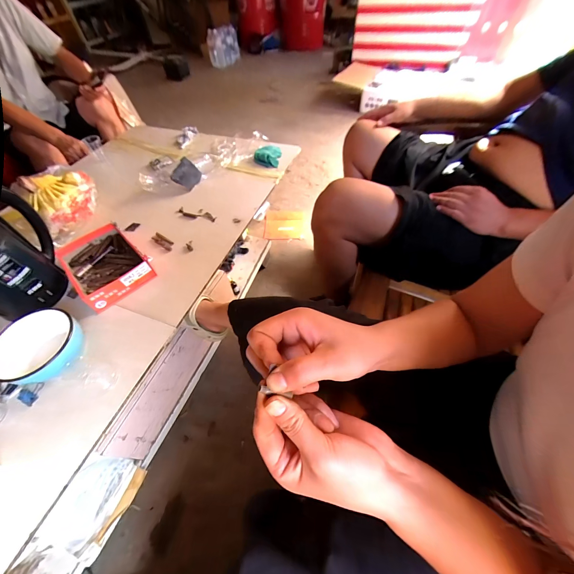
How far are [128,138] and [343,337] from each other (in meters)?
1.235

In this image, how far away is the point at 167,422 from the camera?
0.753 metres

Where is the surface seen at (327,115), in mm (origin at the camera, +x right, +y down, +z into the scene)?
(298, -1251, 1882)

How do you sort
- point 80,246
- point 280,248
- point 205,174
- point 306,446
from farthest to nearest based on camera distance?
point 280,248 > point 205,174 > point 80,246 > point 306,446

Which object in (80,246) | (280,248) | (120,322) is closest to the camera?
(120,322)

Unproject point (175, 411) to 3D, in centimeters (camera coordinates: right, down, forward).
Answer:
(-33.4, 37.2, 76.8)

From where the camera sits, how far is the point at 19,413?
1.496 feet

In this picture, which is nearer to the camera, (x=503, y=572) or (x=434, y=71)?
(x=503, y=572)

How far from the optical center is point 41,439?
1.418 feet

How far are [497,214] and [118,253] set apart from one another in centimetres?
88.9

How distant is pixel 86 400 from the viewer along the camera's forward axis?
0.467 meters

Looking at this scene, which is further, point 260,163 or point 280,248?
point 280,248

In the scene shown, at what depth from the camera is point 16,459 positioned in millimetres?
415

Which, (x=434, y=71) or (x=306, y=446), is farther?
(x=434, y=71)

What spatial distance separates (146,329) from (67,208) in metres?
0.438

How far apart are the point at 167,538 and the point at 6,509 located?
0.433 metres

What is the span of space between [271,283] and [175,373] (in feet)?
1.730

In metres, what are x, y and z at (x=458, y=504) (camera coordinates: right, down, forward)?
(0.146, 0.185, 0.219)

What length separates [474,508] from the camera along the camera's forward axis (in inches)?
8.96

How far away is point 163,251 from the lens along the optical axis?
0.667m

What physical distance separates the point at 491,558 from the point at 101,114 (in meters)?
1.762

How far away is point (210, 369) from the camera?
34.91 inches

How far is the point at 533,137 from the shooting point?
58.2 centimetres
